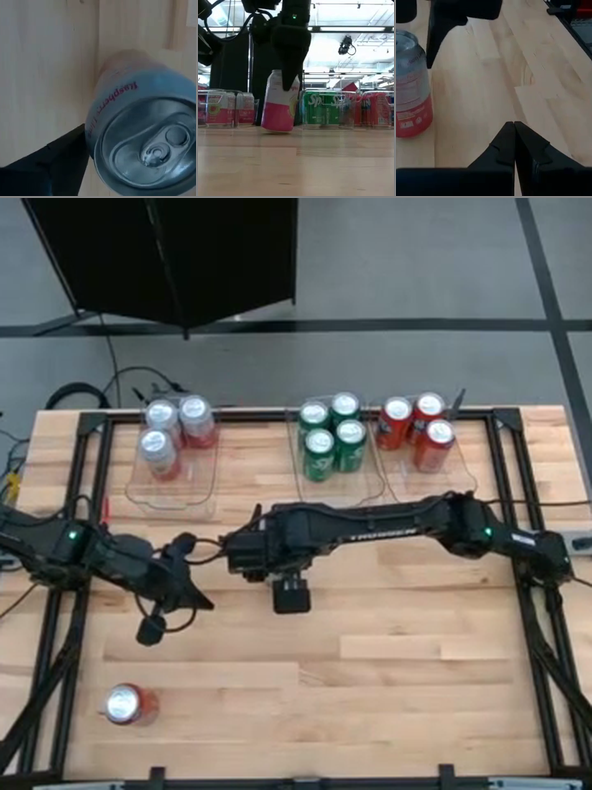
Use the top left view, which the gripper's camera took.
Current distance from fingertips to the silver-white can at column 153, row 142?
3.1 centimetres
